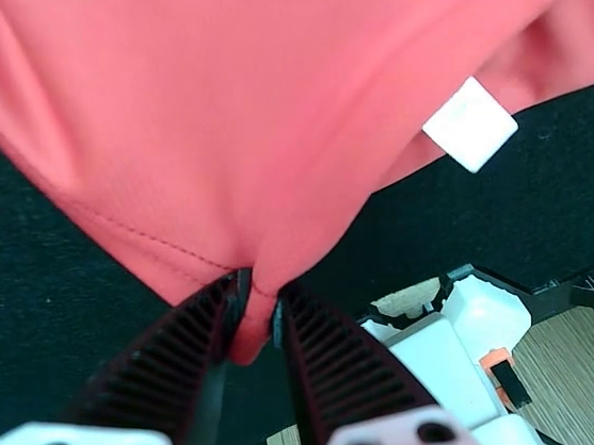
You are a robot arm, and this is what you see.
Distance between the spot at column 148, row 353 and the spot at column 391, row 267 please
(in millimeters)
124 mm
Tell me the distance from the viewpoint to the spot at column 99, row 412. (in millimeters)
83 mm
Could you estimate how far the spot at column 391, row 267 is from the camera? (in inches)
7.9 in
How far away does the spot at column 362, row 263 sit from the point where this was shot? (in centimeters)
19.7 cm
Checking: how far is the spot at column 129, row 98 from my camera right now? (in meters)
0.121 m
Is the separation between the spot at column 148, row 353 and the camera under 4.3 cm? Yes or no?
no
